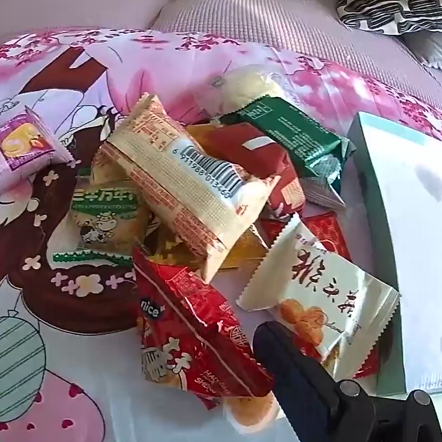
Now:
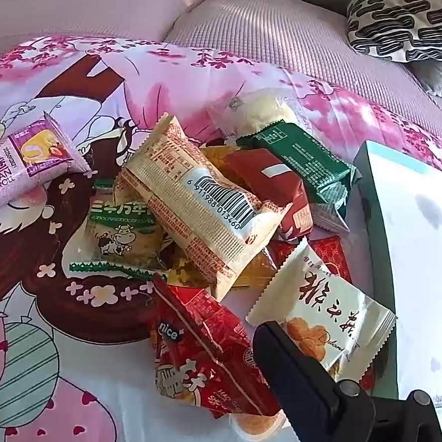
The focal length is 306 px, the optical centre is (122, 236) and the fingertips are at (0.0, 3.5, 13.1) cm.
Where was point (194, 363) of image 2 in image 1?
[177, 342]
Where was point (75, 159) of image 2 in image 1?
[57, 150]
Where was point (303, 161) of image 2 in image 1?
[289, 134]
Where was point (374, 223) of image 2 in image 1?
[372, 197]
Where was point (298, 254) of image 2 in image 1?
[290, 231]
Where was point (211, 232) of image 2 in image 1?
[200, 201]
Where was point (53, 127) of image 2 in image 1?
[34, 121]
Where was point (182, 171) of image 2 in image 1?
[167, 141]
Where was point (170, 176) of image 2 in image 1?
[154, 146]
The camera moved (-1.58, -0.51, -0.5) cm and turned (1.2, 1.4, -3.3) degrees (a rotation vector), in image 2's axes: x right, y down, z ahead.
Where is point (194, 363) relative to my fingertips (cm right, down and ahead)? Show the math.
In image 1: (177, 342)
Lens distortion: too large to triangulate
Depth ≈ 12.0 cm
Right of the camera ≈ 3.1 cm
Down from the camera ≈ 5.4 cm
From the fingertips = (right, down, depth) − fingertips = (3.1, 5.4, 12.0) − (0.0, 3.5, 13.1) = (3.1, 1.9, -1.1) cm
Would the fingertips close on that exact spot? maybe
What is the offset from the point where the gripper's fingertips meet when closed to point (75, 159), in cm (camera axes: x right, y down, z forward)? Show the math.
In image 1: (57, 150)
Lens distortion: small
With the camera's turn undone = (57, 150) rotated by (-1.2, -1.4, 3.3) degrees = (54, 153)
Shift in x = 54 − 75 = -21 px
Pixels from centre = 54 − 122 = -68 px
Depth = (focal length × move right − pixels from centre × move ahead) ÷ shift = (306 × (-1.58) − (-68) × (-0.5)) ÷ (-21) = (-483.48 − 34) ÷ (-21) = -517.48 ÷ (-21) = 24.6 cm
Right of the camera ≈ -3.9 cm
Down from the camera ≈ -6.4 cm
From the fingertips = (right, down, depth) − fingertips = (-3.9, -6.4, 24.6) − (0.0, 3.5, 13.1) = (-3.9, -9.9, 11.5) cm
Would the fingertips close on that exact spot? no
